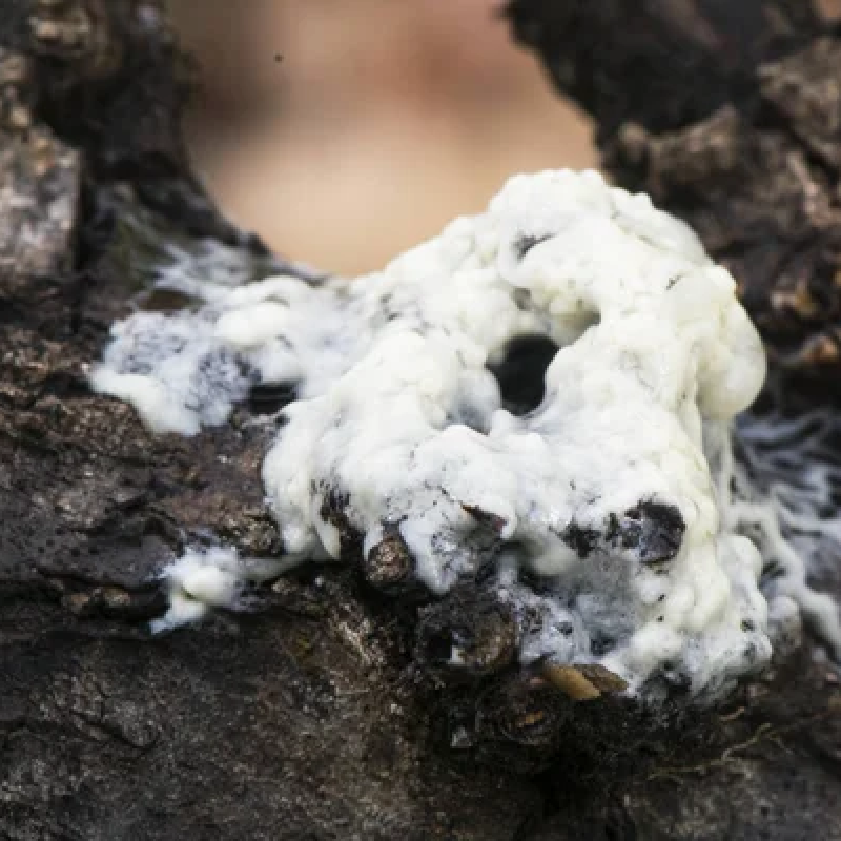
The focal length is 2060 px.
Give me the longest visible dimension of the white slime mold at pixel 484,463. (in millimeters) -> around 50 mm
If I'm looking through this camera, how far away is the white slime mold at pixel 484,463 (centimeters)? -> around 15 cm
